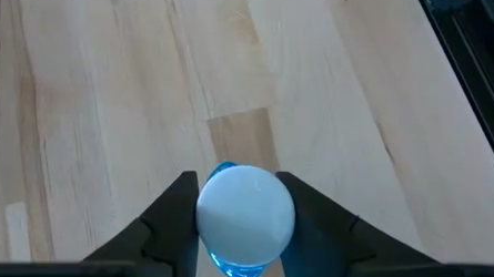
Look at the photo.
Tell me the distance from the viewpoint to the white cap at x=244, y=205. 8.0cm.
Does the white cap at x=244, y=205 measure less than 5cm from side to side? Yes.
